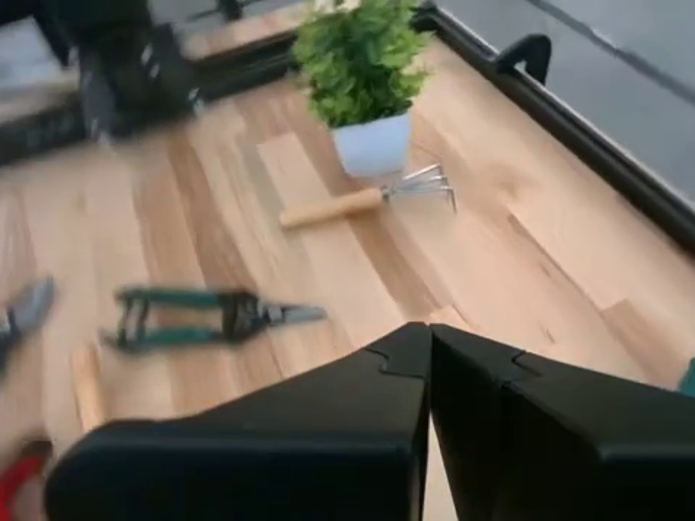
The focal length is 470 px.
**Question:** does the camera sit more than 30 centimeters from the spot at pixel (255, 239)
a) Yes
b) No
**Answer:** a

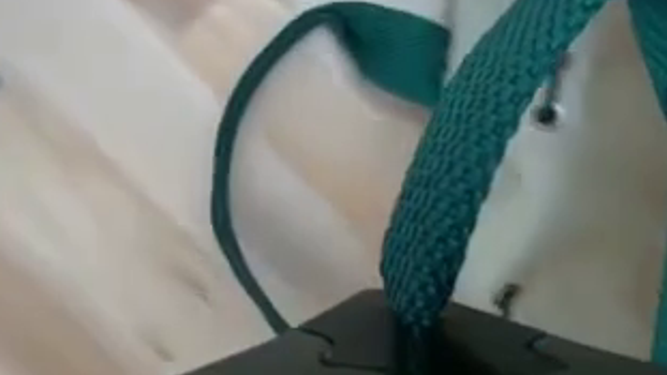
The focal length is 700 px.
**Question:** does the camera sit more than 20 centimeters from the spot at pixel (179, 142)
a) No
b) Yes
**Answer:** b

